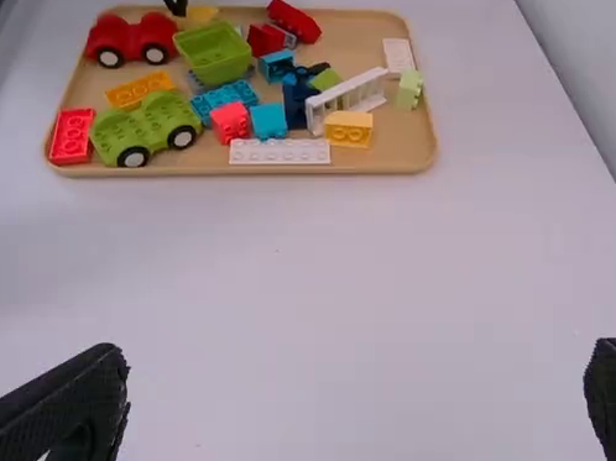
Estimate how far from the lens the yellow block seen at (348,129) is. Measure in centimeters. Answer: Depth: 48.1 cm.
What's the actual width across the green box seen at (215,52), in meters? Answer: Maybe 0.071 m.
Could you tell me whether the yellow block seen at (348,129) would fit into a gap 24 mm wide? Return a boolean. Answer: false
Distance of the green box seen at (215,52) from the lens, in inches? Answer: Maybe 20.9 in.
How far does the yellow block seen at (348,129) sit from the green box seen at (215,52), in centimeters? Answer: Somewhere around 17.9 cm.
